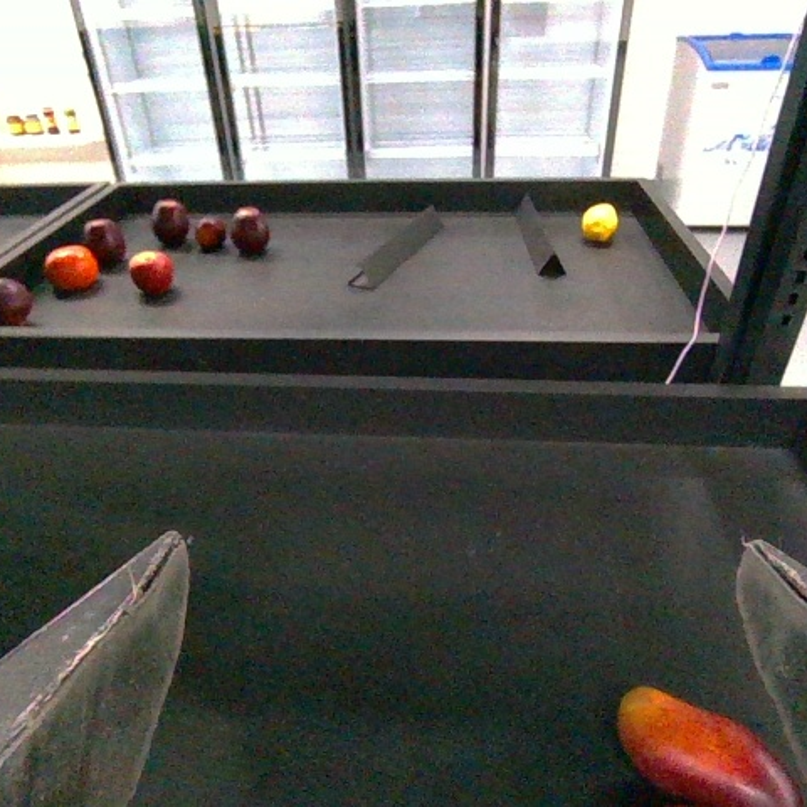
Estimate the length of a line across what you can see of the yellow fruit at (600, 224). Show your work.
Real size ≈ 8.2 cm
Edge pixels: (600, 204), (600, 246)
Apparent size = 246 - 204 = 42 px
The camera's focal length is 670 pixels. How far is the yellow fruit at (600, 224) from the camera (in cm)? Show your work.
Depth = focal length · real size / apparent size = 670 · 8.2 / 42 = 130.8 cm
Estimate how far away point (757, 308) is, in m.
0.775
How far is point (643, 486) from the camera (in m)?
0.726
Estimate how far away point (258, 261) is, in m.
1.297
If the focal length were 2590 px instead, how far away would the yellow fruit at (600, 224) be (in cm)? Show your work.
Depth = focal length · real size / apparent size = 2590 · 8.2 / 42 = 505.7 cm
